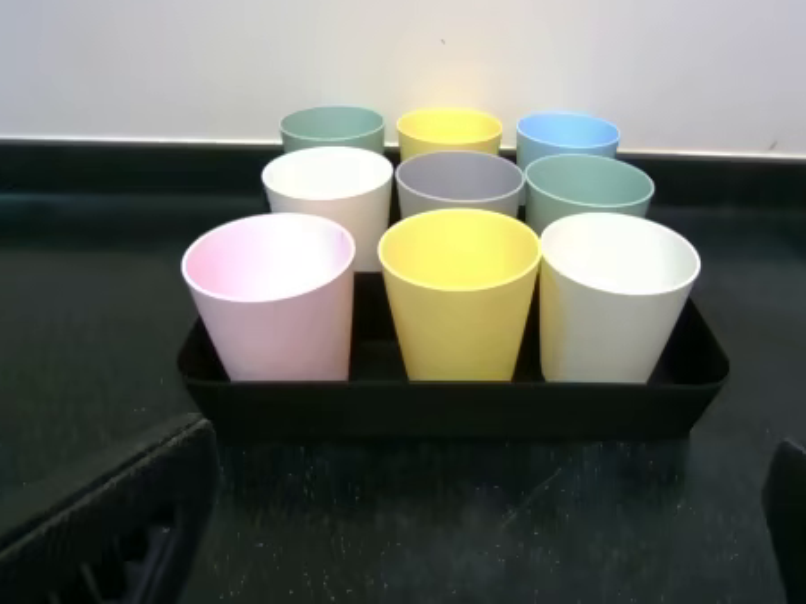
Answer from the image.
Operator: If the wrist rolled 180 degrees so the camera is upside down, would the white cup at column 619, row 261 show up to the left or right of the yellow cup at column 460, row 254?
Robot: Left.
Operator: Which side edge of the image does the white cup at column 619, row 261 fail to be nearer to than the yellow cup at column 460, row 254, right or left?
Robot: Left.
